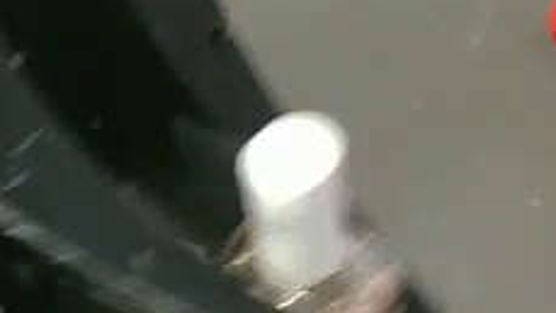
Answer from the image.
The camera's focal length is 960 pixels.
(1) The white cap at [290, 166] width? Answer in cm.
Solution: Approximately 1.9 cm.
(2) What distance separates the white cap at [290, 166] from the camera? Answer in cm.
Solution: About 16.2 cm from the camera.
